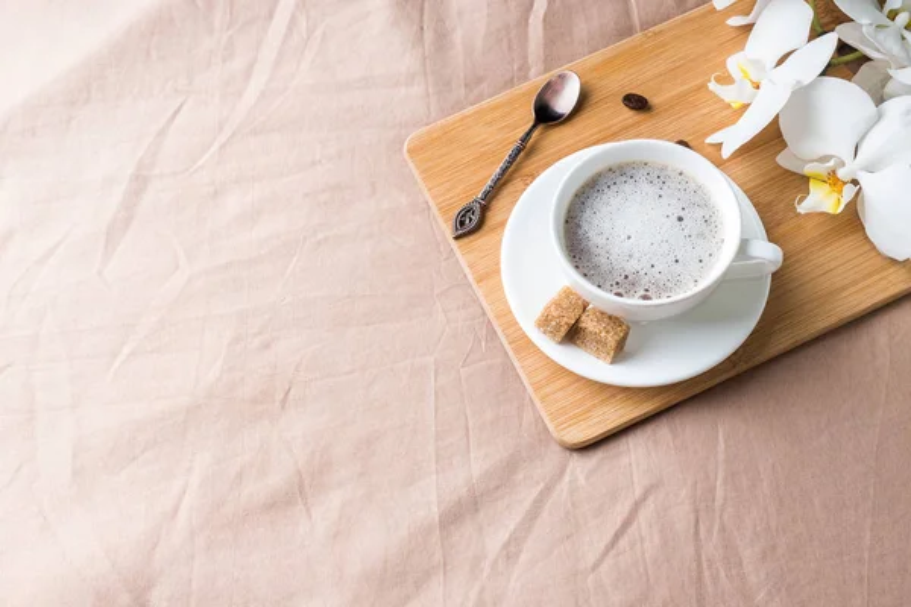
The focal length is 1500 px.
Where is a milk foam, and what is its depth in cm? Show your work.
Pixel: (643, 231)
Edge pixels: (567, 222), (721, 240)
Apparent span = √((721 − 567)² + (240 − 222)²) = 155 px
True span ≈ 8.2 cm
Depth = focal length × true span ÷ apparent span = 1500 × 8.2 ÷ 155 = 79.4 cm
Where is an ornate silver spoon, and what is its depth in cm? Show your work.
Pixel: (544, 114)
Edge pixels: (453, 237), (574, 73)
Apparent span = √((574 − 453)² + (237 − 73)²) = 204 px
True span ≈ 11.8 cm
Depth = focal length × true span ÷ apparent span = 1500 × 11.8 ÷ 204 = 86.8 cm
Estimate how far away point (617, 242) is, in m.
0.791
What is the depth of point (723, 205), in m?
0.780
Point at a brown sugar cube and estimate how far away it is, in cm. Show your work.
Pixel: (561, 314)
Edge pixels: (545, 334), (576, 293)
Apparent span = √((576 − 545)² + (334 − 293)²) = 51 px
True span ≈ 2.7 cm
Depth = focal length × true span ÷ apparent span = 1500 × 2.7 ÷ 51 = 79.4 cm
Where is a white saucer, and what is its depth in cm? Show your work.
Pixel: (646, 340)
Edge pixels: (503, 252), (740, 343)
Apparent span = √((740 − 503)² + (343 − 252)²) = 254 px
True span ≈ 13.5 cm
Depth = focal length × true span ÷ apparent span = 1500 × 13.5 ÷ 254 = 79.7 cm
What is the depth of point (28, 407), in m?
0.863
